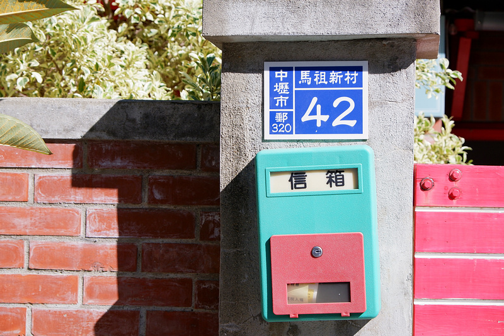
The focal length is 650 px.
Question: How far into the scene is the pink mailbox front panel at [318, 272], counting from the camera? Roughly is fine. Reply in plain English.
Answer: The range from the camera to the pink mailbox front panel at [318, 272] is 113 cm.

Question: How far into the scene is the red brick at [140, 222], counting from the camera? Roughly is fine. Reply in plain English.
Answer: The picture puts the red brick at [140, 222] at a depth of 144 cm.

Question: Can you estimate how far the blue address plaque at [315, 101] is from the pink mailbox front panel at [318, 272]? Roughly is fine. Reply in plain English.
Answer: The direct distance between the pink mailbox front panel at [318, 272] and the blue address plaque at [315, 101] works out to 32 cm.

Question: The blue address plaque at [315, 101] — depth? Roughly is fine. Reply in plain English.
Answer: The blue address plaque at [315, 101] sits 123 cm from the camera.

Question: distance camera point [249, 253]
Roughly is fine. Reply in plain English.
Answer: The distance between the camera and point [249, 253] comes out to 125 cm.

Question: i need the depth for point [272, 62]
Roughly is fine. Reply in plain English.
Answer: The z-distance from the camera to point [272, 62] is 124 cm.

